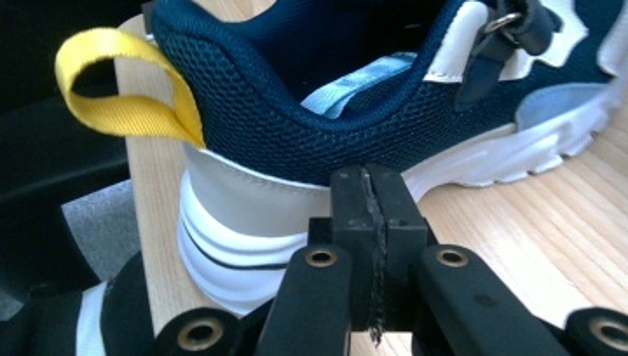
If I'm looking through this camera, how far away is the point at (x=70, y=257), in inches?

Approximately 13.2 inches.

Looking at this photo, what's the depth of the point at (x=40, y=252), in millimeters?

Approximately 313 millimeters.

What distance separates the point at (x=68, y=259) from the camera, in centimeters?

Approximately 33.5 centimeters.

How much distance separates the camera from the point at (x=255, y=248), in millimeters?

Approximately 134 millimeters.

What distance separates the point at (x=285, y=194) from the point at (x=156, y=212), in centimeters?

Approximately 10.1 centimeters.

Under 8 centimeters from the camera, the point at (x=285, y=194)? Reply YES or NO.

NO.

